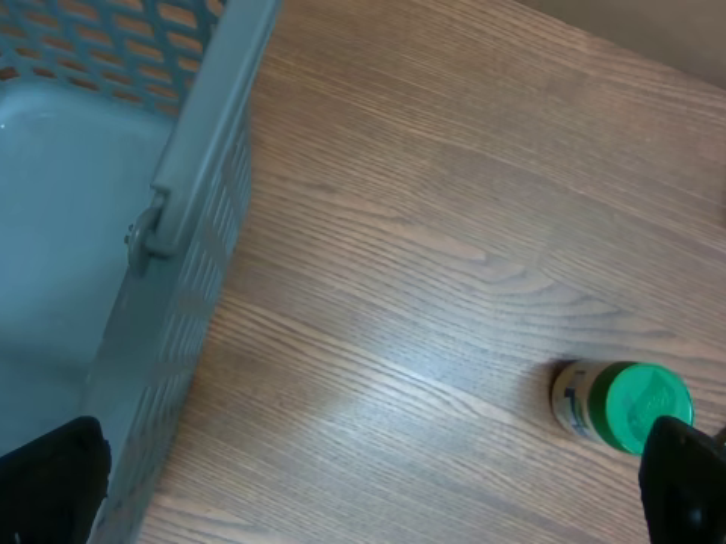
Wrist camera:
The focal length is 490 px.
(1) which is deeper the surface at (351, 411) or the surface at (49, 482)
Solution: The surface at (351, 411).
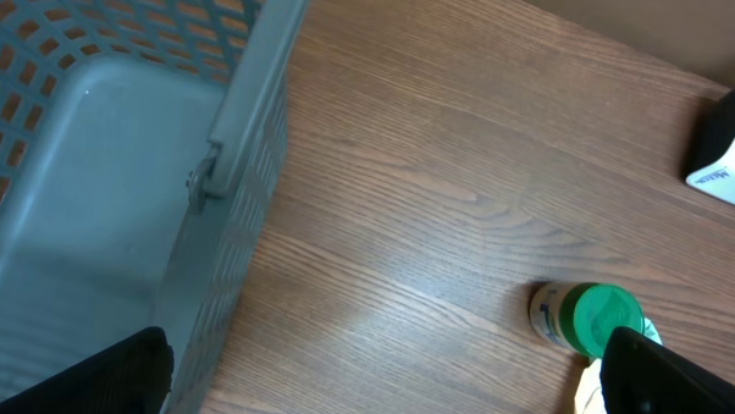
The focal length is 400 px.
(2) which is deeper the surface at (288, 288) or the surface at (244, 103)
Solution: The surface at (288, 288).
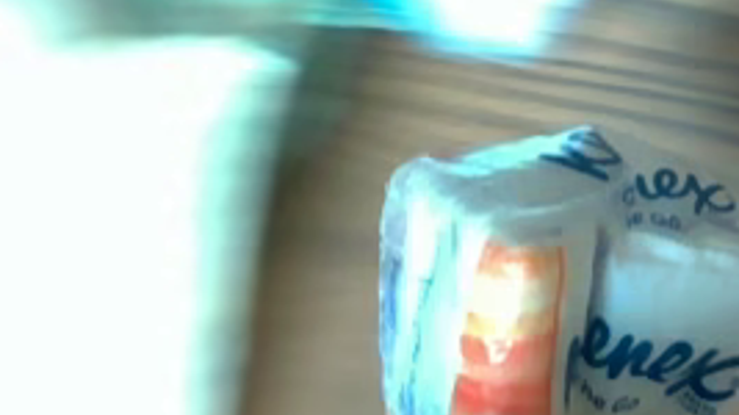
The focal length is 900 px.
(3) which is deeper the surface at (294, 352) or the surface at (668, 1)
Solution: The surface at (294, 352).
